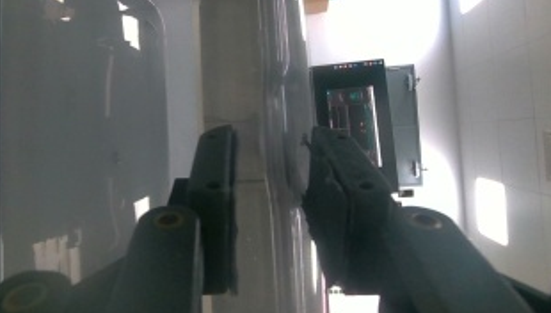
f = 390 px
depth of the surface at (x=514, y=157) relative to the surface at (x=182, y=43), how much more
Reply in plain English. Looks like 2.86 m.
depth of the surface at (x=527, y=137) relative to the surface at (x=324, y=109), how much more
Reply in plain English. Looks like 1.20 m.
Which is nearest the camera out of the surface at (x=73, y=48) and the surface at (x=436, y=0)? Reply in plain English. The nearer one is the surface at (x=73, y=48).
In the actual world, the surface at (x=514, y=157) is how far from the surface at (x=73, y=48)? Reply in plain English. Looks like 3.58 m.
7.7 m — is the surface at (x=393, y=40) closer than that to the camera? Yes.
What distance separates the surface at (x=393, y=40) from the surface at (x=436, y=0)? Reply in plain English. ~0.52 m
